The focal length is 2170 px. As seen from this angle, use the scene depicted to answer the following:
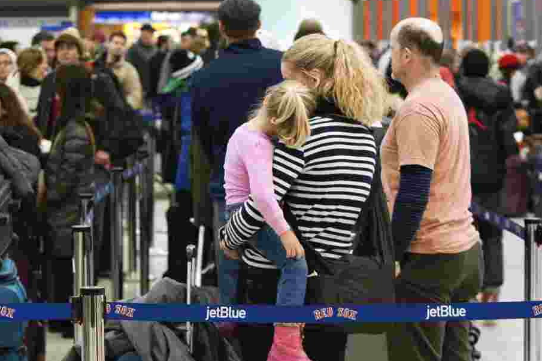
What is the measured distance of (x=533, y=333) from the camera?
967cm

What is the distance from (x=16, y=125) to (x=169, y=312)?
5400mm

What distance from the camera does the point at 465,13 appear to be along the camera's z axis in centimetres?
4716

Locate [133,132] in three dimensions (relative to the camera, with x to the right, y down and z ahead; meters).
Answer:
(-1.03, -0.36, 16.29)

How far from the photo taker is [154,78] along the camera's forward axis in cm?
2897

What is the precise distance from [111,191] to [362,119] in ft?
21.4

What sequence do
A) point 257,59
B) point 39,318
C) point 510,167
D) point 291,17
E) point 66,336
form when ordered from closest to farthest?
point 39,318
point 257,59
point 66,336
point 510,167
point 291,17

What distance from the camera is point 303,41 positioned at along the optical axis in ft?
26.2

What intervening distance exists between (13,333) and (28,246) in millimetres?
3474

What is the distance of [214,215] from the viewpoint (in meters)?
11.0

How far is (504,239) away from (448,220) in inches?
535

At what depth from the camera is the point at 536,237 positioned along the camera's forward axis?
9.90 metres

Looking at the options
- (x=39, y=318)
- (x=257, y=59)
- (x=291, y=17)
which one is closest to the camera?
(x=39, y=318)

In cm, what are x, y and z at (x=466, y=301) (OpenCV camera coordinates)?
(77, 48, 858)

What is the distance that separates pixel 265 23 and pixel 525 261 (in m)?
43.5

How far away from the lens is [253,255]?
780 centimetres

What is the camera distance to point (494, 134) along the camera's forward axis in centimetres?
1491

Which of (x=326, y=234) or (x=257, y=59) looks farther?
(x=257, y=59)

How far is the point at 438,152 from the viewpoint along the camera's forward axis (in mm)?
8201

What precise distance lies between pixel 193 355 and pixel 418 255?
928 mm

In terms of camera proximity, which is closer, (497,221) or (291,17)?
(497,221)

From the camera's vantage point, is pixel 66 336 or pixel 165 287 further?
pixel 66 336

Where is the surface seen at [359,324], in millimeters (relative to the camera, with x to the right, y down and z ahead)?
(308, 502, 7602)
